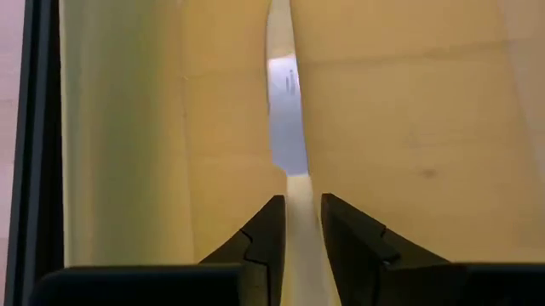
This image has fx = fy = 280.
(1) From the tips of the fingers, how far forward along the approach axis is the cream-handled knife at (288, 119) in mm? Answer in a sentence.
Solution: Along where the gripper points, the separation between its tips and the cream-handled knife at (288, 119) is 27 mm.
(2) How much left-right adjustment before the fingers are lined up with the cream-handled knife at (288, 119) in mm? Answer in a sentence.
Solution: To line the gripper up with the cream-handled knife at (288, 119), it needs to move 4 mm to the left.
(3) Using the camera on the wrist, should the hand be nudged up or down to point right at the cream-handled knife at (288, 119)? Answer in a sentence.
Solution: To be aimed dead at the cream-handled knife at (288, 119), I should move in my camera view up.
